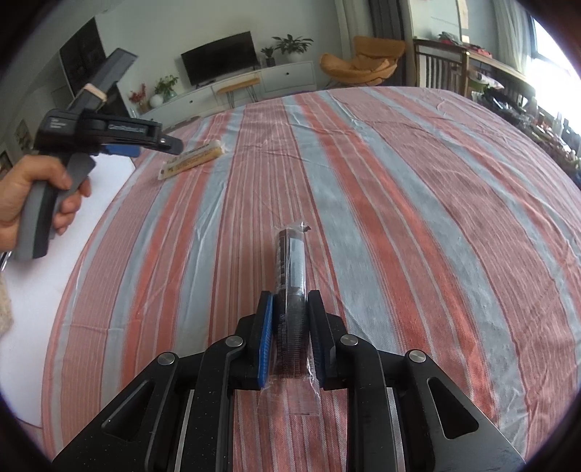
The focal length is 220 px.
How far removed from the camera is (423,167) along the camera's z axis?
7.68 inches

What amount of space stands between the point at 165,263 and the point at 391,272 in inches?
7.10

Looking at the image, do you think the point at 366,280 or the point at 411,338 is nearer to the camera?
the point at 411,338

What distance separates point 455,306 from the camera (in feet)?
0.346

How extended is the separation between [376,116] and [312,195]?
0.225 meters

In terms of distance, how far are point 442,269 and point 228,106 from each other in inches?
112.68

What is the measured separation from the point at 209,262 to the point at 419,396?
160mm

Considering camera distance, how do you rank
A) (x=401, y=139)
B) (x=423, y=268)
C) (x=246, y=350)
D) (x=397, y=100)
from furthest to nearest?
(x=397, y=100)
(x=401, y=139)
(x=423, y=268)
(x=246, y=350)

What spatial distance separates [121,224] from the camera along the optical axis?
0.776 ft

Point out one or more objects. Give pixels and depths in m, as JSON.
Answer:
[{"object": "cloth", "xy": [435, 203], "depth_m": 0.161}]

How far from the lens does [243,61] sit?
2039 mm

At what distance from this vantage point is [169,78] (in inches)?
79.93

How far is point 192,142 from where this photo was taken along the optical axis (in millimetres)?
362

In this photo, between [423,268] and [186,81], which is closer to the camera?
[423,268]

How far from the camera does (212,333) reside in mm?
128

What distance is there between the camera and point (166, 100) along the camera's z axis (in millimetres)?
2199

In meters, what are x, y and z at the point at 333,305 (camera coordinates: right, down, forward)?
(0.027, 0.039, 0.126)

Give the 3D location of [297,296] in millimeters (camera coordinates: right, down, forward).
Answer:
(5, 29, 113)
